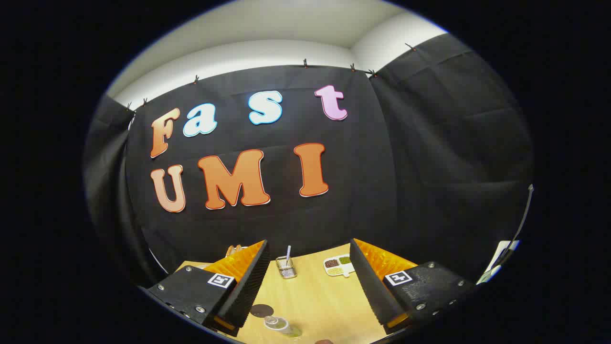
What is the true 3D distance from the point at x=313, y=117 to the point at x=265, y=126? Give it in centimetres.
26.1 centimetres.

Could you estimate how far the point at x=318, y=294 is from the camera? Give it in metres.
0.425 metres.

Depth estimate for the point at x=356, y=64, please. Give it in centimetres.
111.6 centimetres.

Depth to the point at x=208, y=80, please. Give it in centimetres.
64.3 centimetres.

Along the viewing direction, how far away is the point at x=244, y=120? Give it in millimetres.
697 millimetres.

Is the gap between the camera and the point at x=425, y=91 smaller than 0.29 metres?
No.

